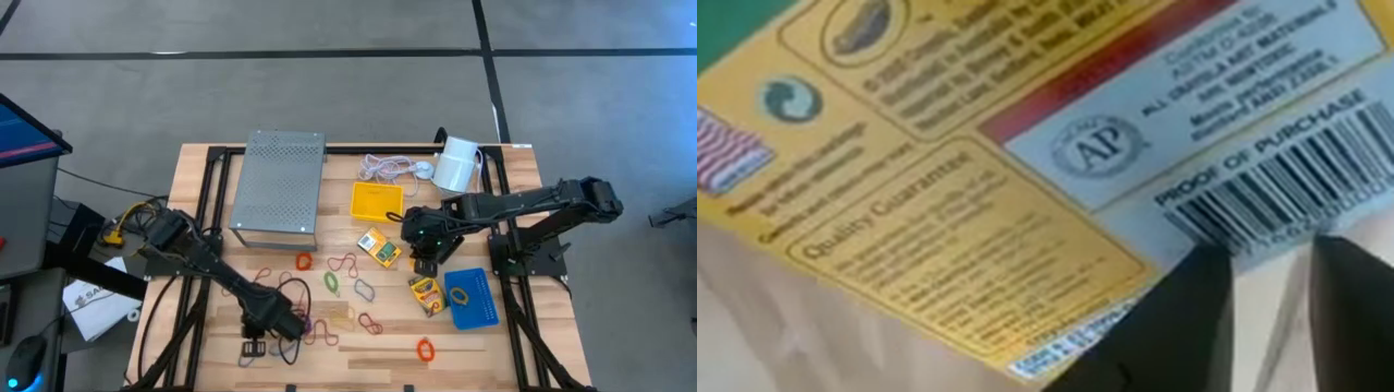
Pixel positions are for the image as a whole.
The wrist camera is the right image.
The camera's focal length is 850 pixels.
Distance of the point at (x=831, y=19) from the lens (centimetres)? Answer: Roughly 8.3 cm
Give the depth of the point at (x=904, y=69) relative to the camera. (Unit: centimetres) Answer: Roughly 8.8 cm
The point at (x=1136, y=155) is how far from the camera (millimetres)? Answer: Roughly 96 mm
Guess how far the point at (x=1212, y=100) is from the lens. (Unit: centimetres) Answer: Roughly 9.1 cm
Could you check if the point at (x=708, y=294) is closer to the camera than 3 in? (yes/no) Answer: No
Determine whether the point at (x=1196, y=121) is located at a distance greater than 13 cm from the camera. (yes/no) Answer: No
